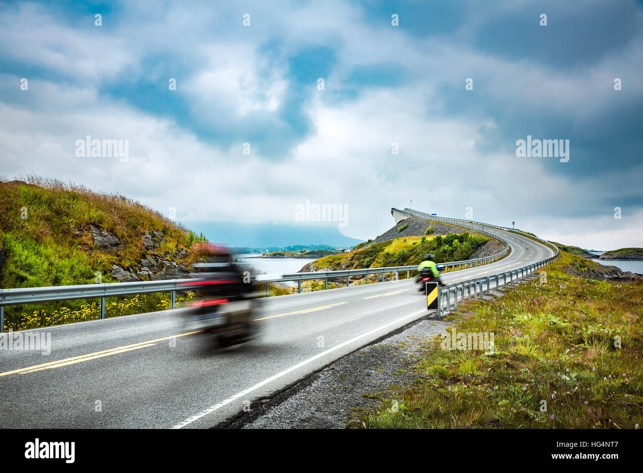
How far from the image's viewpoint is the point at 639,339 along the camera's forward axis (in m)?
7.81

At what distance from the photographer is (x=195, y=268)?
23.2 feet

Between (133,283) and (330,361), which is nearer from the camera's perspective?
(330,361)

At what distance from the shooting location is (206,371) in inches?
217

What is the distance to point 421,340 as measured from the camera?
7.91m

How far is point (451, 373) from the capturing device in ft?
17.7

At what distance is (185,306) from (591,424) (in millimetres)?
11983

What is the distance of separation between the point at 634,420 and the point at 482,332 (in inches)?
176

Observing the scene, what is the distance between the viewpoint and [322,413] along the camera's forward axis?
3.96 metres

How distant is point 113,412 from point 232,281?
3.30 metres

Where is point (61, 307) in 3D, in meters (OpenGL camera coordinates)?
(-7.68, -2.11, -10.22)

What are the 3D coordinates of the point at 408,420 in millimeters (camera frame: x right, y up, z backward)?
(934, -1966, -3701)

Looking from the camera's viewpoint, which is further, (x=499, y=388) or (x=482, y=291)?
(x=482, y=291)

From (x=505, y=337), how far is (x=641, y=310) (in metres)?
7.49

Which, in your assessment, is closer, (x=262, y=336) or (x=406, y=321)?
(x=262, y=336)

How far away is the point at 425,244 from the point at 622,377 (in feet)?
216

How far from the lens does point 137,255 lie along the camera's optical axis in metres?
14.9

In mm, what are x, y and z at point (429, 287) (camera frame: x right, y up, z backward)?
(3983, -1868, -12750)

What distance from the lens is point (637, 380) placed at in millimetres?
4914

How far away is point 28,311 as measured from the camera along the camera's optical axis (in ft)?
31.2
